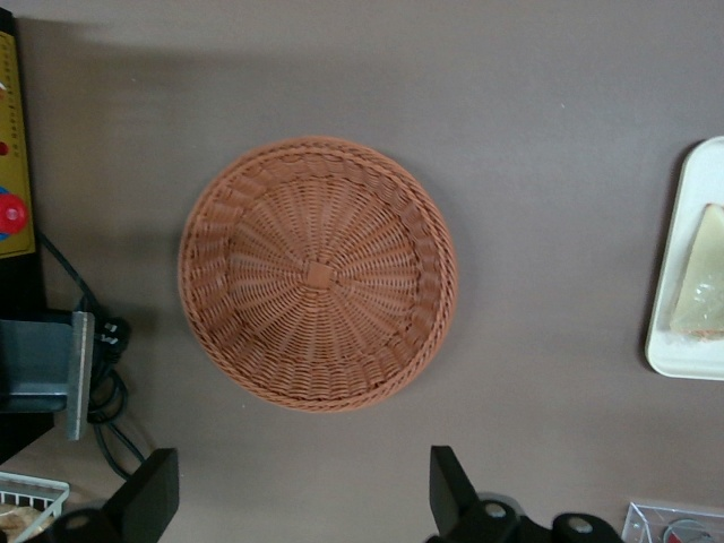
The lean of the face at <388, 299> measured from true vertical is 89°.
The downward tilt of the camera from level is 79°.
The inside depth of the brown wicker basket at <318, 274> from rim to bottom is 43 millimetres.
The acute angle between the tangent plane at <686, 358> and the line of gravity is 90°.
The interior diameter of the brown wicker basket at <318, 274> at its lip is 273 millimetres.
